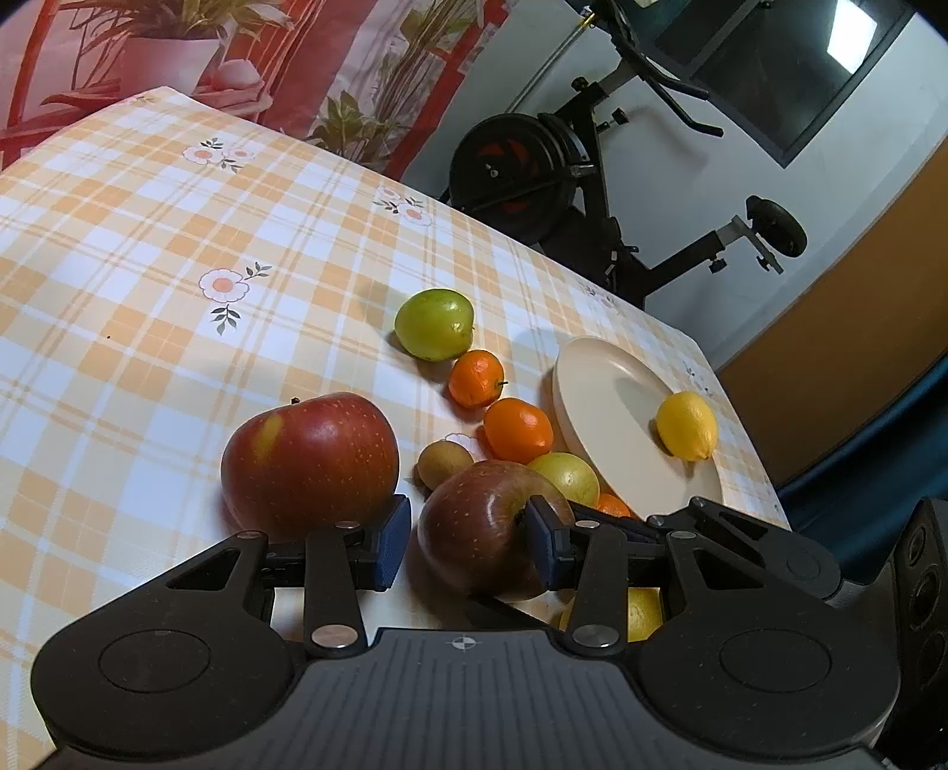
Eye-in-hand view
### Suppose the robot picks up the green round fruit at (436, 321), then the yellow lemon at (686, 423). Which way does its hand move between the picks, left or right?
right

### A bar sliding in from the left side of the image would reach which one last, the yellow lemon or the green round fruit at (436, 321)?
the yellow lemon

